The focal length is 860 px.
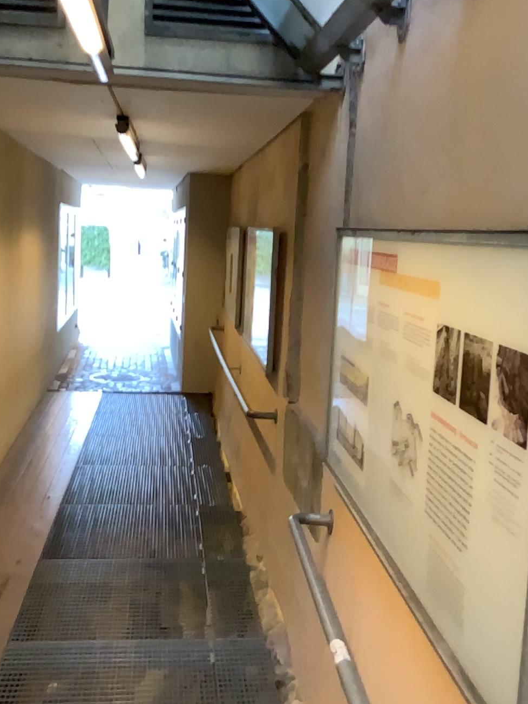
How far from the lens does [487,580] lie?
1.60m

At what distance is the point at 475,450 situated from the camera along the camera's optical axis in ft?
5.53

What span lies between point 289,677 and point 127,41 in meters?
2.87

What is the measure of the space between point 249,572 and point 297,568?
0.82 m

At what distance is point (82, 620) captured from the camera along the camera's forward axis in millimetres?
4252

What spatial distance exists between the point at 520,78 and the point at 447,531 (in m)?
0.95

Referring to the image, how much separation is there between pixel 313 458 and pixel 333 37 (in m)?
1.91

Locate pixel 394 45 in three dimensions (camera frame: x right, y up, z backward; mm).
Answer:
(394, 924, -2543)

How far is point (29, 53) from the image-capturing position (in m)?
3.62

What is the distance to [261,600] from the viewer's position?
4.55m

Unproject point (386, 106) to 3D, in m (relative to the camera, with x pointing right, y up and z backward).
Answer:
(0.39, 0.77, -2.66)

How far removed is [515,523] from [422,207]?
3.45ft

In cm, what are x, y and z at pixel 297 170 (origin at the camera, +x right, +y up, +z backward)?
(19, 102, -480)

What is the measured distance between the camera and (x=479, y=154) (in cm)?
187

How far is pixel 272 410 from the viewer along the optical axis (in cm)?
496

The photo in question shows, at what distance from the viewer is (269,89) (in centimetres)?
375

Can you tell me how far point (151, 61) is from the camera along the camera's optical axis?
12.0ft

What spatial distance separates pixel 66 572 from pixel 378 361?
2920 mm
